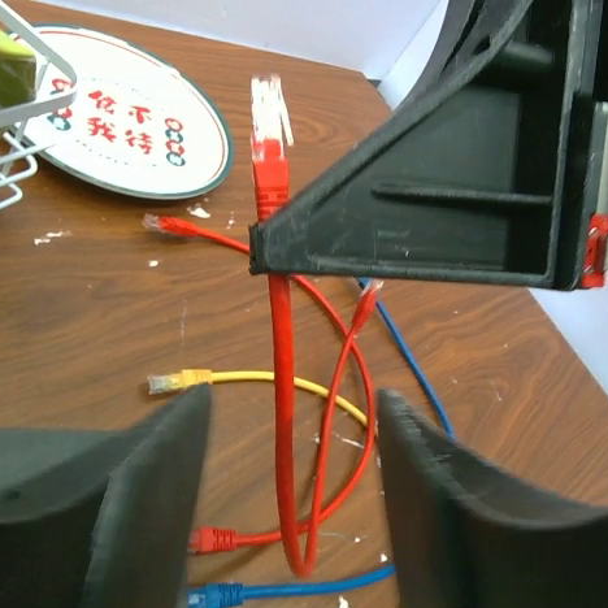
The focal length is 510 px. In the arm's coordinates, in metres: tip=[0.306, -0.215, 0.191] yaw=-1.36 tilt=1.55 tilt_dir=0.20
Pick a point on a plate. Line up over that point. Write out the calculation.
Plate: pixel (139, 133)
Where the gripper would land: (132, 554)
Gap right in the picture ≈ -0.077 m
Gap up in the picture ≈ 0.330 m
Picture right, in the arm's axes = (cos(yaw), sin(yaw)) = (cos(-1.36), sin(-1.36)) = (0.209, -0.978)
Picture up, in the arm's axes = (-sin(yaw), cos(yaw)) = (0.978, 0.209)
Move = gap right · picture right + gap up · picture up = -0.077 · (0.209, -0.978) + 0.330 · (0.978, 0.209) = (0.307, 0.144) m
Goal = tip + move = (0.306, -0.215) + (0.307, 0.144) = (0.613, -0.071) m
Length of the move = √(0.307² + 0.144²) = 0.339 m
Lined up already (within 0.02 m)? 0.339 ≥ 0.02, so no
